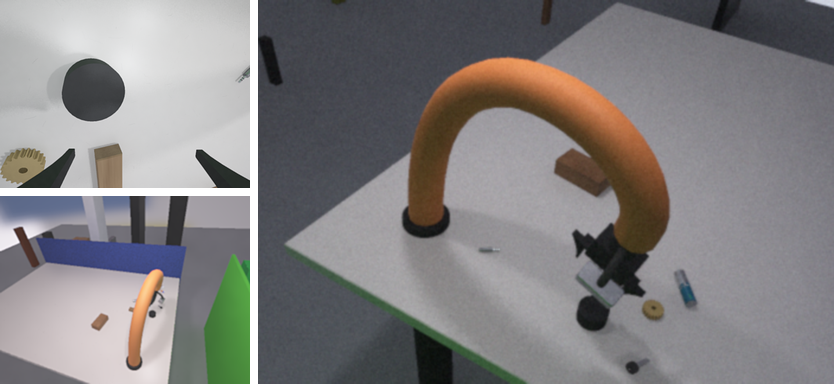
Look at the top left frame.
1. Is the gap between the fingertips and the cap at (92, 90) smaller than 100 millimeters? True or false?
true
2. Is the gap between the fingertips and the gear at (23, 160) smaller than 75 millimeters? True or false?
false
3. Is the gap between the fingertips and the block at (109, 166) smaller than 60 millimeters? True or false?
false
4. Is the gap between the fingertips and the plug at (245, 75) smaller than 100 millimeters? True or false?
false
